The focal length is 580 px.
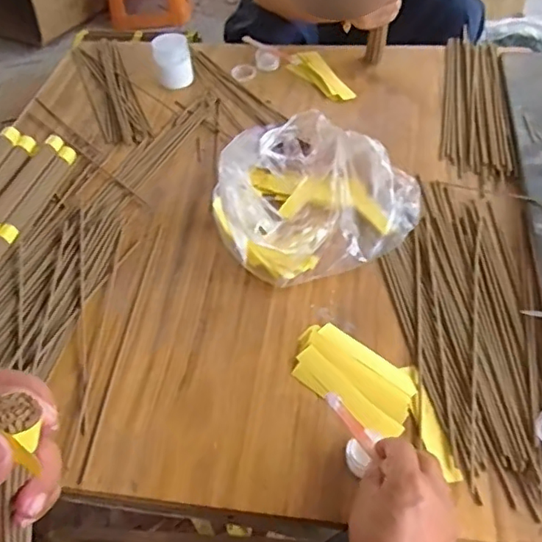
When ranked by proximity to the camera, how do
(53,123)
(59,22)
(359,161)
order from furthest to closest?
(59,22) > (53,123) > (359,161)

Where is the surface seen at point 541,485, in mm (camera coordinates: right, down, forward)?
(216, 171, 464)

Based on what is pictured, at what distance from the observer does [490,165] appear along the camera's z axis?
0.72 metres

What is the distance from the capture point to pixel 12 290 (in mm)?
630

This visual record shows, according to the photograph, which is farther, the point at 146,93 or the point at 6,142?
the point at 146,93

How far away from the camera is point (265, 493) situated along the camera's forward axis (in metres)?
0.48

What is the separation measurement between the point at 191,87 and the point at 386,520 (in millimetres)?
698

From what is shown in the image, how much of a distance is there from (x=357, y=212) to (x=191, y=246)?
19.4cm

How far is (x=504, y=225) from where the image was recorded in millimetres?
660

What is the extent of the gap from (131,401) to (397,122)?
0.52 metres

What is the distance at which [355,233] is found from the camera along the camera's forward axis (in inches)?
24.55

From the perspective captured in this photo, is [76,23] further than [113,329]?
Yes

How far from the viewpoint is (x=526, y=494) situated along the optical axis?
1.525 feet

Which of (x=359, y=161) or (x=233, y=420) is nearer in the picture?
(x=233, y=420)

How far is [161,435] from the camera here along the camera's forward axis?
1.717ft

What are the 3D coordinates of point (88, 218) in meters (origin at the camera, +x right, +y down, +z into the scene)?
(-0.220, -0.063, 0.697)

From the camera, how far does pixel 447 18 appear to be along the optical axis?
99.8 centimetres

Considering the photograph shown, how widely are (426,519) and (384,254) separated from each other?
0.31 metres

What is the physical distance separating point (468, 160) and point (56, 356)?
1.777 ft

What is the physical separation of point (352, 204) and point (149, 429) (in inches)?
12.94

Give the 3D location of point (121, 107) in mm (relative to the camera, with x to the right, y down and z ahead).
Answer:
(-220, -240, 852)

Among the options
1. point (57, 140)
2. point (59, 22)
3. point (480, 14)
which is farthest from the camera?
point (59, 22)

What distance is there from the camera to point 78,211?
716mm
